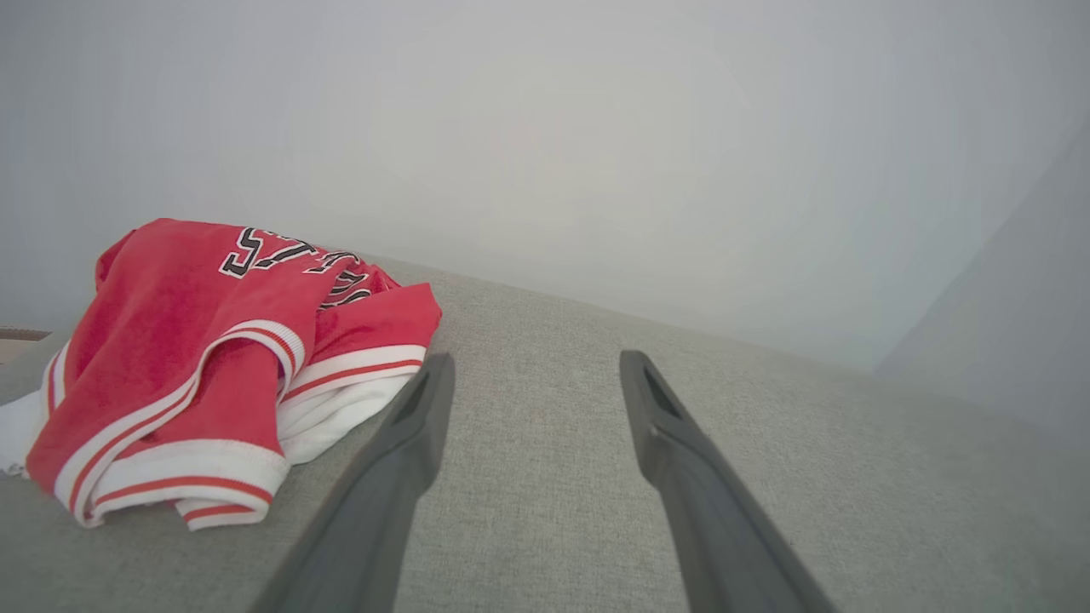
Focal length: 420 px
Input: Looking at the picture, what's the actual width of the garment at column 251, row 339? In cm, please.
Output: 14.1 cm or so.
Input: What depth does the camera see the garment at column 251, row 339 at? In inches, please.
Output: 7.6 in or so.
